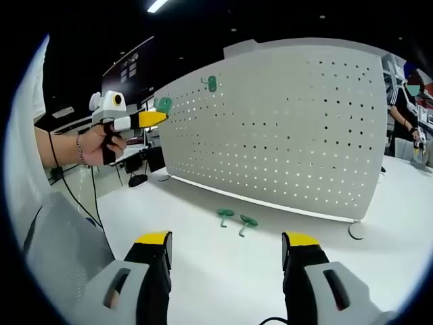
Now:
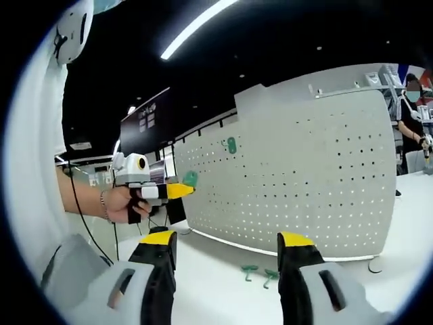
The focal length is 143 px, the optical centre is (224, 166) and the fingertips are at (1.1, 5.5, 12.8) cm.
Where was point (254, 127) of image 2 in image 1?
[236, 66]
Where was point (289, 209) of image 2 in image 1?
[269, 161]
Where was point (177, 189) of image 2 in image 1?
[150, 116]
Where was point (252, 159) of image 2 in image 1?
[231, 99]
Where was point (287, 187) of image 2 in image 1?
[267, 138]
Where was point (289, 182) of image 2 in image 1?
[270, 134]
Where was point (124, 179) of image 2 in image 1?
[99, 116]
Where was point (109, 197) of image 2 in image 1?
[85, 139]
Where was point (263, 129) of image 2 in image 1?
[246, 69]
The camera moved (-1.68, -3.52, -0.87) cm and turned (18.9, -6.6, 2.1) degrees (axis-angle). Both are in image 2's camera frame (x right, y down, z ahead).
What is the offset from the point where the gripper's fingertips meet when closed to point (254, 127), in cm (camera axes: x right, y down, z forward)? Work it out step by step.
Same point in image 1: (236, 66)
Lens distortion: too large to triangulate
Depth ≈ 33.3 cm
Right of the camera ≈ 7.1 cm
Down from the camera ≈ -9.4 cm
From the fingertips = (right, down, depth) - fingertips = (7.1, -9.4, 33.3) - (1.1, 5.5, 12.8) = (6.0, -14.9, 20.5) cm
If I closed now, would that point be between the fingertips? no
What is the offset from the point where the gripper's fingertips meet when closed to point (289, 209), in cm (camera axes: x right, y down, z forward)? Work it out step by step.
Same point in image 1: (269, 161)
Lens distortion: too large to triangulate
Depth ≈ 29.5 cm
Right of the camera ≈ 15.0 cm
Down from the camera ≈ 9.9 cm
From the fingertips = (right, down, depth) - fingertips = (15.0, 9.9, 29.5) - (1.1, 5.5, 12.8) = (13.9, 4.4, 16.7) cm
If I closed now, would that point be between the fingertips? no
